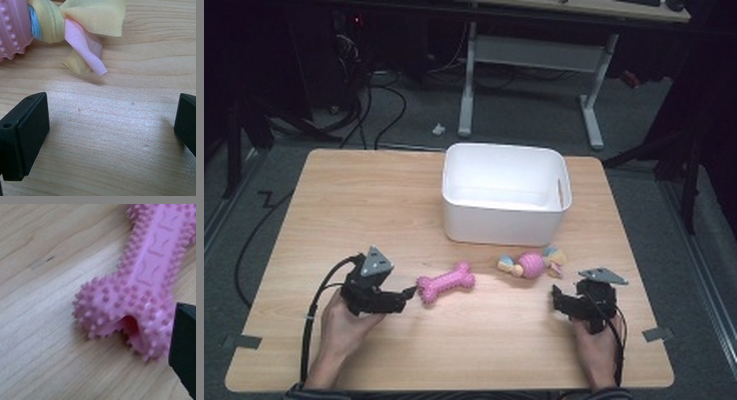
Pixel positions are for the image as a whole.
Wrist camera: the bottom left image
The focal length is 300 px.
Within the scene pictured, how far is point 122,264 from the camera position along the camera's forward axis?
0.165m

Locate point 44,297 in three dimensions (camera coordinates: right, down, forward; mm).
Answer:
(-32, -3, 175)

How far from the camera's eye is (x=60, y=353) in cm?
15.9

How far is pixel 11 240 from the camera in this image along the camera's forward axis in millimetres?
192

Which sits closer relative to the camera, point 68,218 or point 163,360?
point 163,360

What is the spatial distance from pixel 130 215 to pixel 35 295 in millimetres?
84

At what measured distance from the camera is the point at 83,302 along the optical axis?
15.1 centimetres

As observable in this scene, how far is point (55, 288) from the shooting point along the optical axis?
0.587ft

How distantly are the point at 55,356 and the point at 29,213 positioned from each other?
10.7 centimetres

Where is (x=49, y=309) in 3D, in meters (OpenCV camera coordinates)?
(-0.029, 0.004, 0.171)

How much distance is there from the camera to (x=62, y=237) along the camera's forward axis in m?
0.200

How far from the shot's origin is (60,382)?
151 mm

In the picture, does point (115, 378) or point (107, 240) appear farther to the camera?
point (107, 240)

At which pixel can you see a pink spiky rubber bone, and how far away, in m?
[148, 268], 0.161 m

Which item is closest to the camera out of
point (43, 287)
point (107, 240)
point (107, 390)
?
point (107, 390)

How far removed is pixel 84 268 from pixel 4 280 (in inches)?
1.98

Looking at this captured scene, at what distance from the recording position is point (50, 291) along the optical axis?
0.178 meters

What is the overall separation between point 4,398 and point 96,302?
6.5 centimetres
